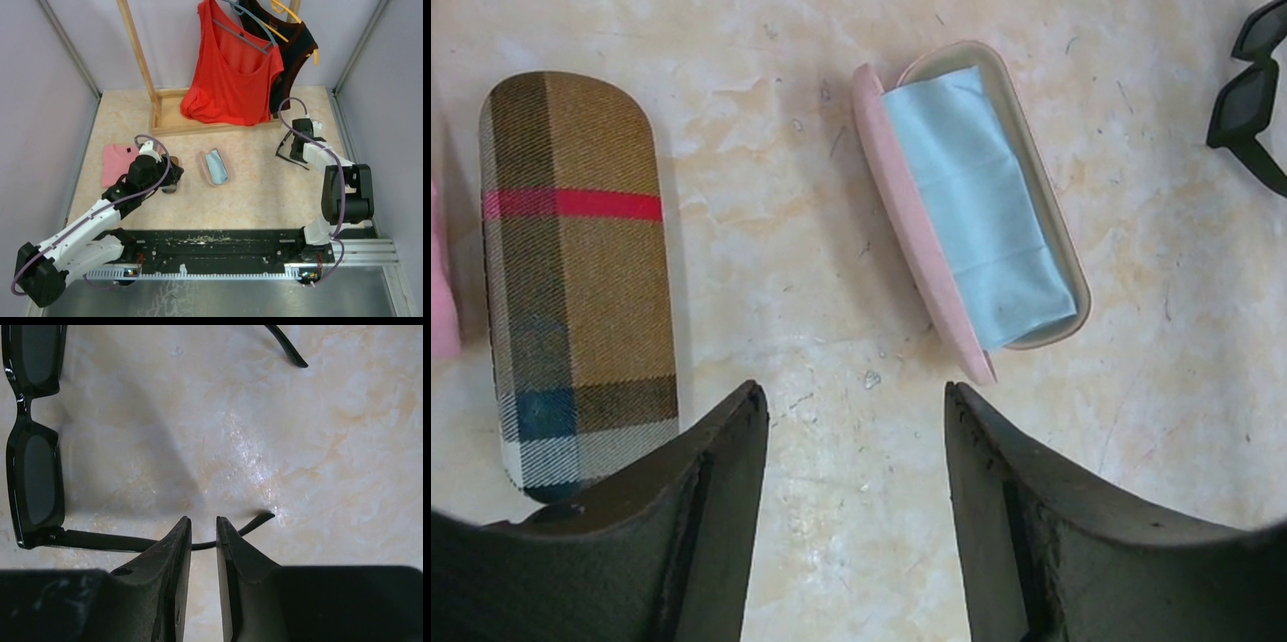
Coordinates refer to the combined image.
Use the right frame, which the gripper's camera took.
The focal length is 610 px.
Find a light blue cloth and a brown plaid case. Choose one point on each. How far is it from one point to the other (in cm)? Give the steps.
Light blue cloth: at (987, 212), depth ≈ 31.3 cm
Brown plaid case: at (581, 281), depth ≈ 21.0 cm
Gap in the image plane ≈ 16.9 cm
Depth gap = 31.3 - 21.0 = 10.3 cm
Total distance = sqrt(gap in the image plane^2 + depth gap^2) = sqrt(16.9^2 + 10.3^2) = 19.8 cm
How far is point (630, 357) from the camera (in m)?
0.219
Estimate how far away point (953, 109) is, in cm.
30.1
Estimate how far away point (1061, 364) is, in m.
0.362
